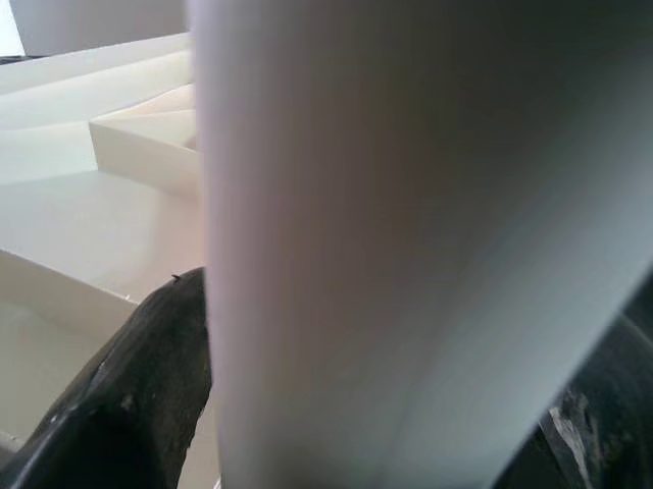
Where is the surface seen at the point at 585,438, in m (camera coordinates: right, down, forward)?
(0.039, 0.030, 0.063)

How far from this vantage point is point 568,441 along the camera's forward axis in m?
0.06

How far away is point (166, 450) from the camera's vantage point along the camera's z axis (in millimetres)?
65

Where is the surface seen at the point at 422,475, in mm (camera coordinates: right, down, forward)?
(14, 35, 60)

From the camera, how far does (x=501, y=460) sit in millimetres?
61

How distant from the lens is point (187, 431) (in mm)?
70

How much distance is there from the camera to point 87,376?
0.06m

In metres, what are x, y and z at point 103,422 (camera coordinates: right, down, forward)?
(-0.031, 0.025, 0.056)

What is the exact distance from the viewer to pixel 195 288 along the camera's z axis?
0.244 feet

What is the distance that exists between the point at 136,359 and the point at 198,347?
1.1 cm

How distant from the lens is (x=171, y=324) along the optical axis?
67mm

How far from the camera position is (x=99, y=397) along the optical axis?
56 millimetres

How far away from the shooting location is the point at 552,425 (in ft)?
0.21

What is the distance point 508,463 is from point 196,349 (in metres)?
0.05
